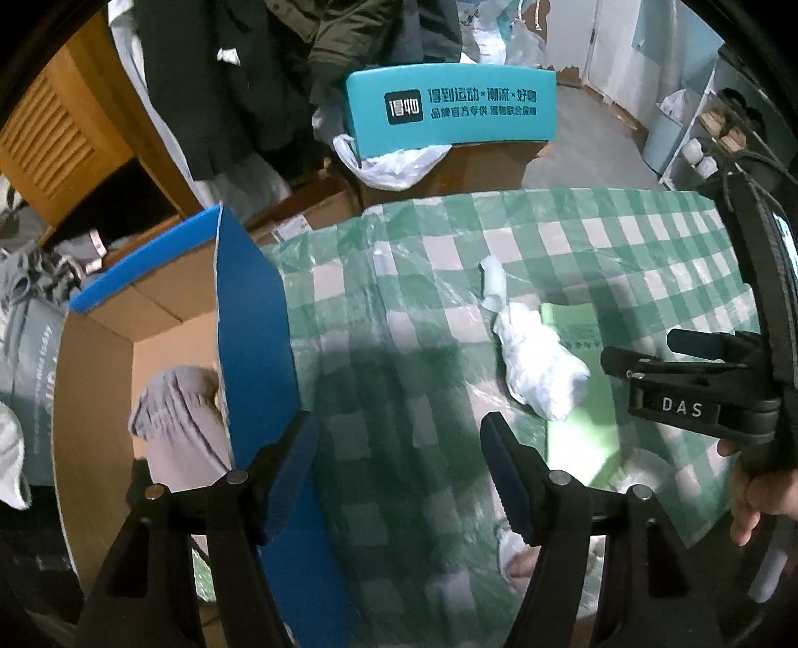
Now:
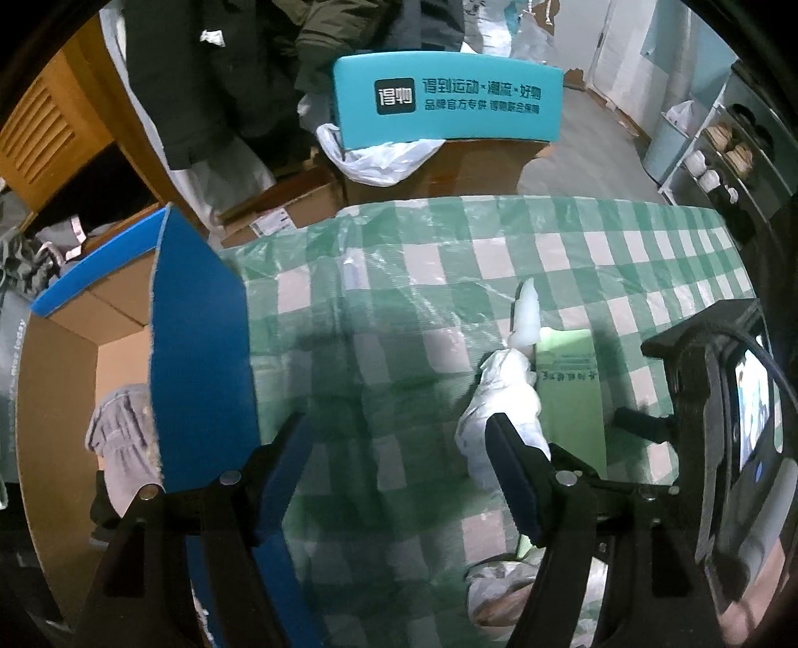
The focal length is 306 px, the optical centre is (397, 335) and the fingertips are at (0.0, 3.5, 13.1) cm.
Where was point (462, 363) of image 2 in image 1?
[481, 334]
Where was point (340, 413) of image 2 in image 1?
[376, 381]
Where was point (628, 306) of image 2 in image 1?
[627, 283]
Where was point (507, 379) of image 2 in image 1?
[524, 332]
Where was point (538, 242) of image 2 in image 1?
[541, 230]
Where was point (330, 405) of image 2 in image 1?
[367, 375]
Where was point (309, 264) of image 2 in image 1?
[341, 257]
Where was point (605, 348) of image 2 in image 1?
[607, 320]
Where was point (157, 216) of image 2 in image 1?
[210, 212]
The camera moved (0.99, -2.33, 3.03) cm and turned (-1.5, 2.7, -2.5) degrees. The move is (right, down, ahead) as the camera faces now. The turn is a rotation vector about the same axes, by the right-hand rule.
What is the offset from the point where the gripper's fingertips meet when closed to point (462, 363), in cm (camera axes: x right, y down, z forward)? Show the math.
Same point in image 1: (481, 334)
Lens distortion: small
With the camera's turn undone = (481, 334) rotated by (1.5, -2.7, 2.5) degrees = (466, 329)
Parallax in y = 329 - 363 = -34 px
Pixels from centre = 329 - 335 = -6 px
Depth = (focal length × move down - pixels from centre × move ahead) / parallax = (306 × (-2.33) - (-6) × 3.03) / (-34) = (-712.98 - (-18.18)) / (-34) = -694.8 / (-34) = 20.4 cm
Right of the camera = (x - centre x) × depth / focal length = (462 - 397) × 20.4 / 306 = 4.3 cm
Down from the camera = (y - centre y) × depth / focal length = (363 - 335) × 20.4 / 306 = 1.9 cm
Offset = (right, down, depth) - fingertips = (4.3, 1.9, 20.4) - (0.0, 3.5, 13.1) = (4.3, -1.6, 7.3) cm
Between the fingers? no
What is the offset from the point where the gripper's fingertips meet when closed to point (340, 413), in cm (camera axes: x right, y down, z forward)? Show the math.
Same point in image 1: (376, 381)
Lens distortion: too large to triangulate
Depth ≈ 18.6 cm
Right of the camera ≈ -3.6 cm
Down from the camera ≈ 4.9 cm
Offset = (right, down, depth) - fingertips = (-3.6, 4.9, 18.6) - (0.0, 3.5, 13.1) = (-3.6, 1.4, 5.5) cm
Between the fingers? no
